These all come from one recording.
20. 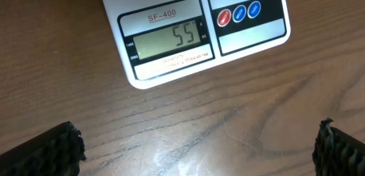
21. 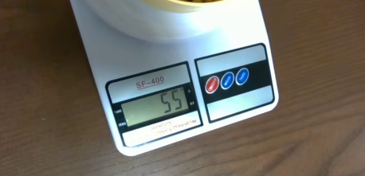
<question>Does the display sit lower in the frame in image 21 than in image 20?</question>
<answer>yes</answer>
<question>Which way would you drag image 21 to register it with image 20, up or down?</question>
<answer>up</answer>
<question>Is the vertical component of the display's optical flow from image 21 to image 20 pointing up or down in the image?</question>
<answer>up</answer>
